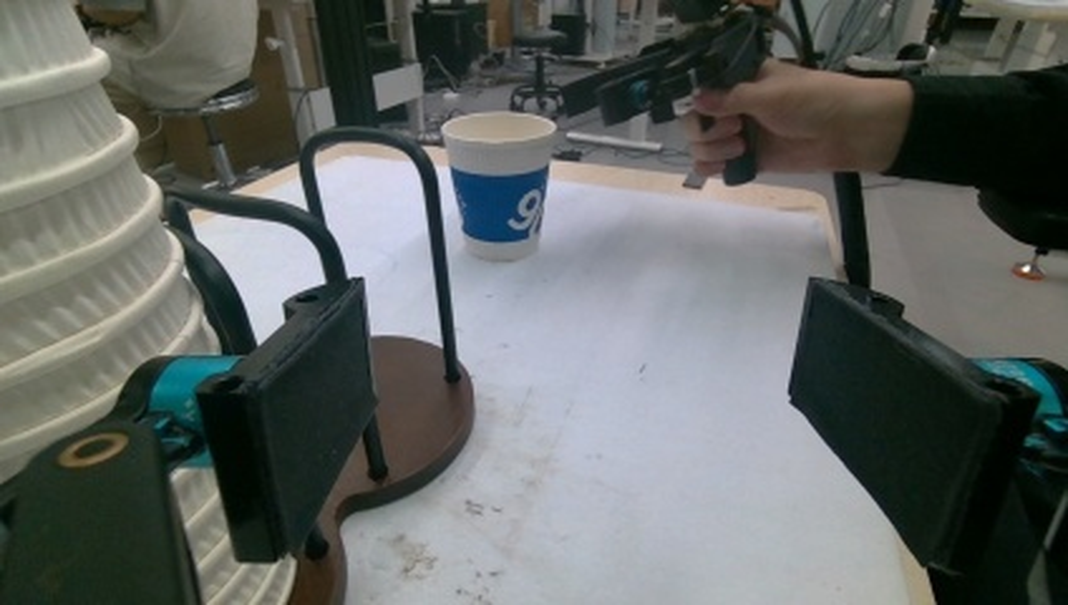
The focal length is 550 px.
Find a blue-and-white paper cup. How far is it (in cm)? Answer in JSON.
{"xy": [505, 182], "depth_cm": 37.2}
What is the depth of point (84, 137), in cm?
10.1
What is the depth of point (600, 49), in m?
3.793
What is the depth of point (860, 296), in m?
0.091
